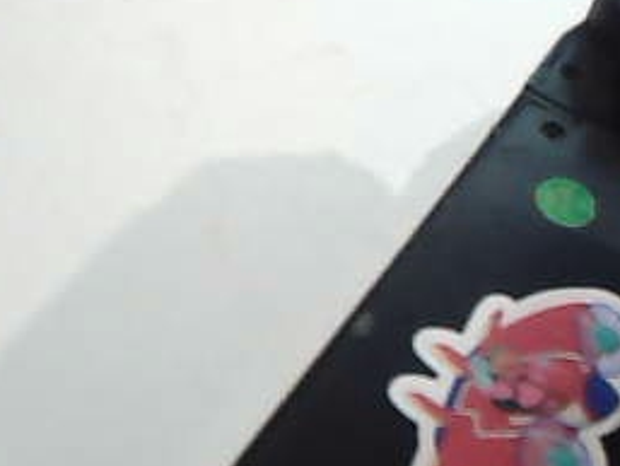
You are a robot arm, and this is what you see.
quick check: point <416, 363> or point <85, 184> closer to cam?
Point <416, 363>.
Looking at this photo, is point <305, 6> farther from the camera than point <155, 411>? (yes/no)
Yes.
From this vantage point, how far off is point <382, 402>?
~15.0cm.
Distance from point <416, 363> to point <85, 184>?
~6.8cm.
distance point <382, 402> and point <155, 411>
~3.9cm.
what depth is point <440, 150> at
~21.2cm.
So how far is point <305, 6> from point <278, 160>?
~3.9cm.
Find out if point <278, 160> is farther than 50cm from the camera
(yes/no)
No.
